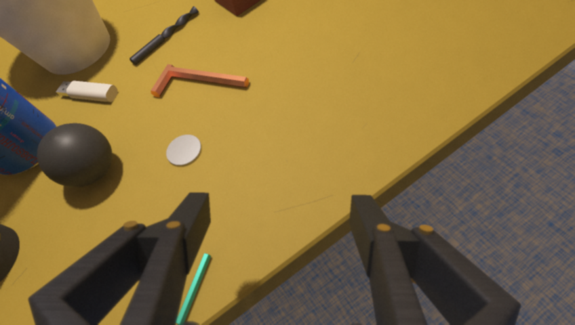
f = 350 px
The arm's lateral step to align the jaws with the cup at pixel column 55, row 32 is 0.178 metres to the left.
In the photo, the coin at pixel column 184, row 150 is found to the left of the gripper.
The camera is separated from the hex key at pixel column 195, row 76 by 0.275 metres.
